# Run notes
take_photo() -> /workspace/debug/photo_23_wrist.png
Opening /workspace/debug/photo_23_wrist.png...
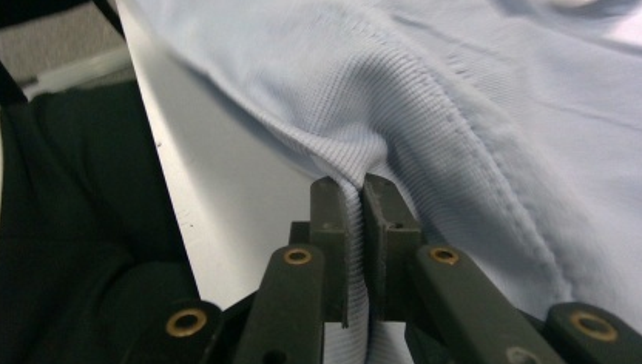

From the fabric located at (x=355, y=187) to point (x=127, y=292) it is 23.0cm.
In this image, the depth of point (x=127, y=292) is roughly 25.1cm.
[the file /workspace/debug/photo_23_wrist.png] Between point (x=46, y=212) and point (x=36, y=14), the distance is 117.5cm.
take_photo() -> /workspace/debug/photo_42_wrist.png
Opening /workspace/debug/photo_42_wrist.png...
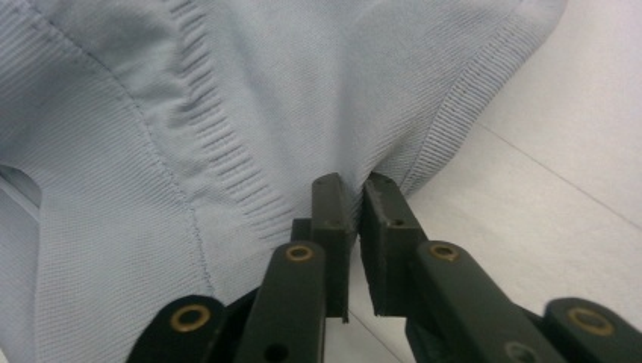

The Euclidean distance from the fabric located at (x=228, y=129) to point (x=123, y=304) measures 7.6cm.
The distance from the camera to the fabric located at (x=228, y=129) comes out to 14.0cm.
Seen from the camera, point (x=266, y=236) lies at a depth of 12.0cm.
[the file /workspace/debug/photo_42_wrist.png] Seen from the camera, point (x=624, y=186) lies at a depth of 13.0cm.
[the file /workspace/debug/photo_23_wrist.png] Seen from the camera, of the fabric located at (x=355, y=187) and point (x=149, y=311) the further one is point (x=149, y=311).
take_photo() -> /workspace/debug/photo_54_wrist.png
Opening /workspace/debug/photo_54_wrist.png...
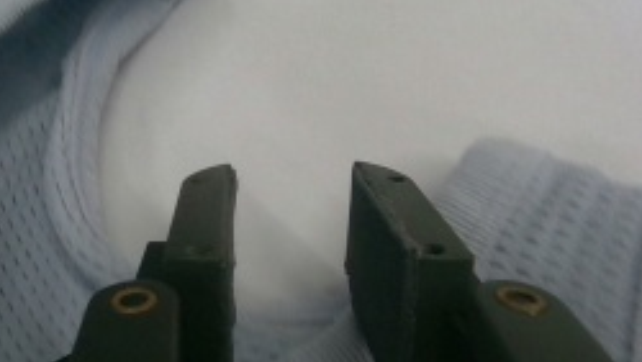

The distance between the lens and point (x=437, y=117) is 15.7cm.
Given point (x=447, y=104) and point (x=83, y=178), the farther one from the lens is point (x=447, y=104).
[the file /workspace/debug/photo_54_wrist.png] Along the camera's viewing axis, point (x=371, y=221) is 9.3cm out.
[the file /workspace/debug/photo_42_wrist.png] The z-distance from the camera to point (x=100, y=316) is 11.0cm.
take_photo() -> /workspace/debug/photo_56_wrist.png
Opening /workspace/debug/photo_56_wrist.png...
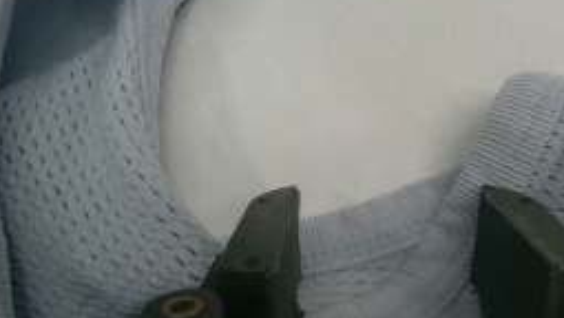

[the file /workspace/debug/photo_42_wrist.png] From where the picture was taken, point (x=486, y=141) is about 14.1cm away.
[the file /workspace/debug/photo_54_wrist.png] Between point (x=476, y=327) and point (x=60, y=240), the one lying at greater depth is point (x=60, y=240).
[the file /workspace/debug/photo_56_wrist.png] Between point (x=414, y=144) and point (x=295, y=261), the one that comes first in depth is point (x=295, y=261).
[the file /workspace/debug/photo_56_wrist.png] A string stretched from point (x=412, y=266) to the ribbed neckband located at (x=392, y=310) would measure 1.0cm.
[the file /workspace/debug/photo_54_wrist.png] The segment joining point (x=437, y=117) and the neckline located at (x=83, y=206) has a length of 9.6cm.
